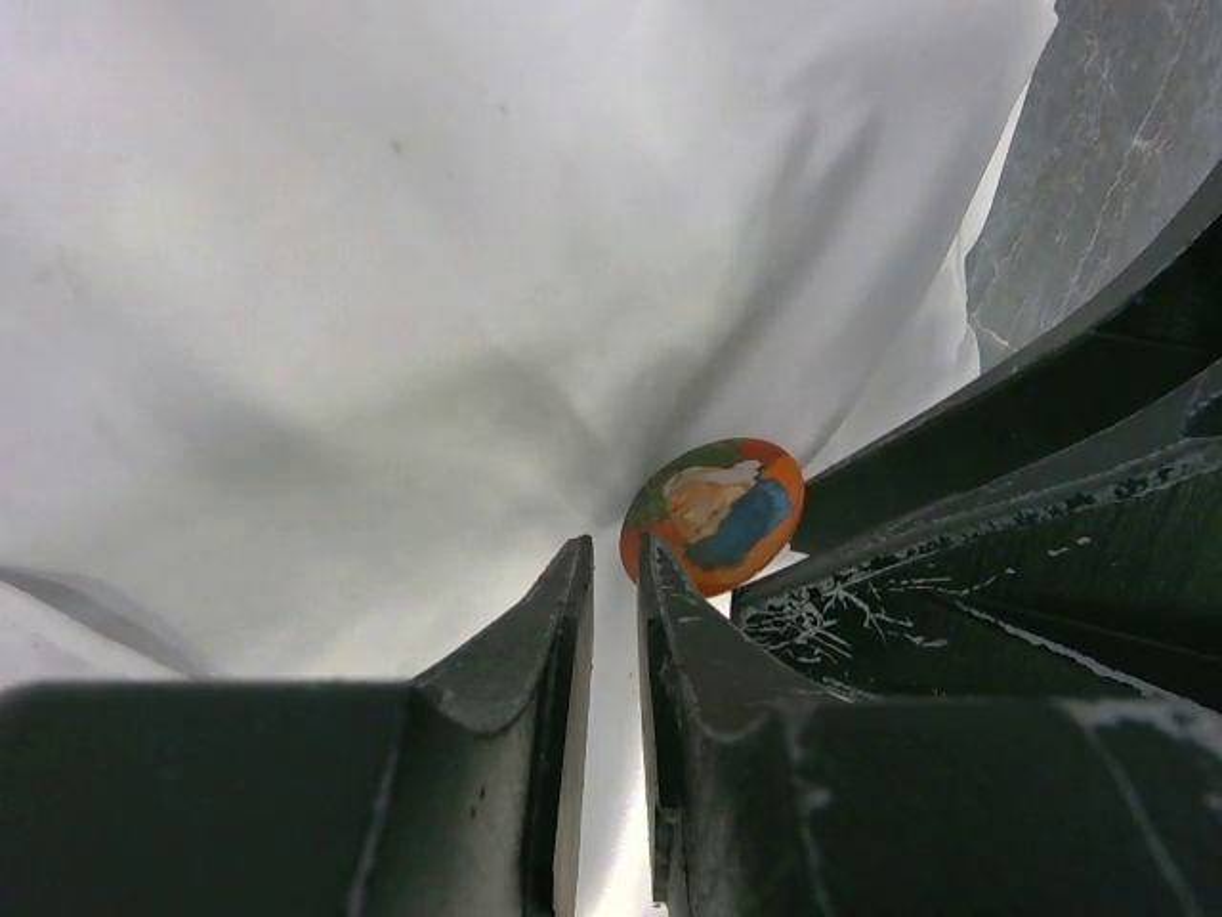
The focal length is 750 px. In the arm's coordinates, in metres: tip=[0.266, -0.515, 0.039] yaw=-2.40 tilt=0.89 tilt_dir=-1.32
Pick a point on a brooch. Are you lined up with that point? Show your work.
Brooch: at (713, 512)
Where the gripper would land if lowered straight down: (570, 536)
Gap right in the image ≈ 0.022 m
Gap up in the image ≈ 0.007 m
Image right, in the arm's axes = (cos(yaw), sin(yaw)) = (cos(-2.40), sin(-2.40)) = (-0.737, -0.675)
Image up, in the arm's axes = (-sin(yaw), cos(yaw)) = (0.675, -0.737)
Move = gap right * image right + gap up * image up = 0.022 * (-0.737, -0.675) + 0.007 * (0.675, -0.737) = (-0.011, -0.020) m
New position = tip + move = (0.266, -0.515) + (-0.011, -0.020) = (0.255, -0.535) m
Length of the move = sqrt((-0.011)^2 + (-0.020)^2) = 0.023 m
Lined up (within 0.02 m)? 0.023 >= 0.02, so no
